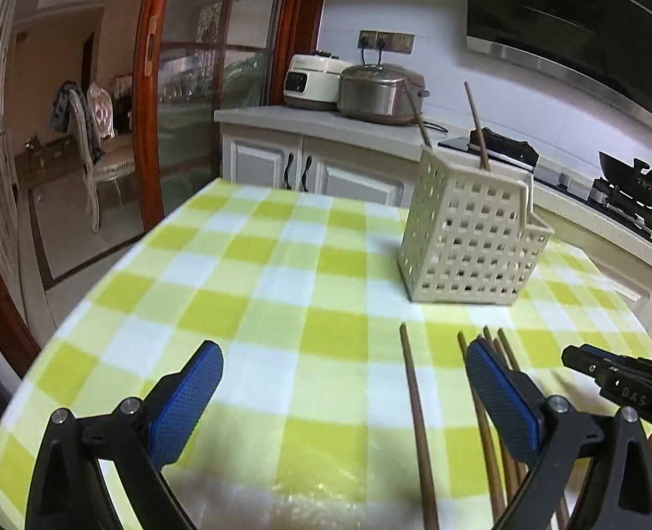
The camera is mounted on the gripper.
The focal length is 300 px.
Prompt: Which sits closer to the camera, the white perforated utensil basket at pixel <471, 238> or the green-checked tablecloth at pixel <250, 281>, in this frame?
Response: the white perforated utensil basket

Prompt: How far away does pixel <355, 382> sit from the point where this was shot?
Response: approx. 216 mm

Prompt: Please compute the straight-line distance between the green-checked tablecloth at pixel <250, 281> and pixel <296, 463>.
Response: approx. 193 mm

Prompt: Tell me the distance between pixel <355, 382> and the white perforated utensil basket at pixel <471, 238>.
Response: approx. 167 mm

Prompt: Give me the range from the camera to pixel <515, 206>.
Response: approx. 232 mm

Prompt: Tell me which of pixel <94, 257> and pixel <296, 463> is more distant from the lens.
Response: pixel <94, 257>

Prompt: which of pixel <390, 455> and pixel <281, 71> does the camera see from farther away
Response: pixel <281, 71>

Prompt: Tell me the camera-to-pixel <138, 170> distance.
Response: approx. 899 mm

